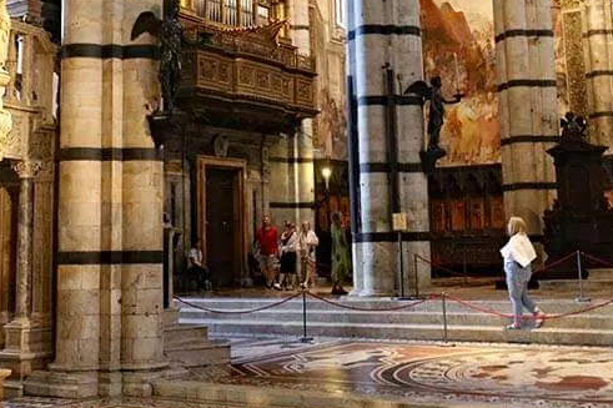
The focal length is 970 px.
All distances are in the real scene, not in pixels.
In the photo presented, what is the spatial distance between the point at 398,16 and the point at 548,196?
5.89 m

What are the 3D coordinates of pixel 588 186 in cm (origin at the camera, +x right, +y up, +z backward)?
(495, 34, -1737)

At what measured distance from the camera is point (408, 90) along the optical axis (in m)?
13.9

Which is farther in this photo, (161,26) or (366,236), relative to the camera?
(366,236)

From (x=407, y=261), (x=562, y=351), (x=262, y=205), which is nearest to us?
(x=562, y=351)

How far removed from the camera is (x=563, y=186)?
688 inches

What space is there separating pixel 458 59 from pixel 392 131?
41.2ft

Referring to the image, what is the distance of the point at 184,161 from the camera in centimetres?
1892

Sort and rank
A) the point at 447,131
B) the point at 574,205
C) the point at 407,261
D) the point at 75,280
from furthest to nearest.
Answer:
the point at 447,131 > the point at 574,205 > the point at 407,261 > the point at 75,280

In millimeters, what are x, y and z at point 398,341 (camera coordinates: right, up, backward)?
(1041, -1536, -11346)

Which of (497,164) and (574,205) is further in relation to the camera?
(497,164)

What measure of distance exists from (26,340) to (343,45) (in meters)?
17.2

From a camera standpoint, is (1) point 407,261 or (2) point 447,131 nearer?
(1) point 407,261

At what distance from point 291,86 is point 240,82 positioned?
2.04 metres

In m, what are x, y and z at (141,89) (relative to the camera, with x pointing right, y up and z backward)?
(-1.46, 1.01, -8.47)

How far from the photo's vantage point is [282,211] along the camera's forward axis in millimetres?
21656

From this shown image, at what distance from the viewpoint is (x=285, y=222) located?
21.7 m

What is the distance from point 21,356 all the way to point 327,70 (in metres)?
16.3

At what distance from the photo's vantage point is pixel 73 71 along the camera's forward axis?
8.35 metres

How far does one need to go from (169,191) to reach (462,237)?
805 centimetres

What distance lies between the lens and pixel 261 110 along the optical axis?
19.8 meters

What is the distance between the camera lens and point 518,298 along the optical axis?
10.7 meters

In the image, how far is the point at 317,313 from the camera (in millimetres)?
12719
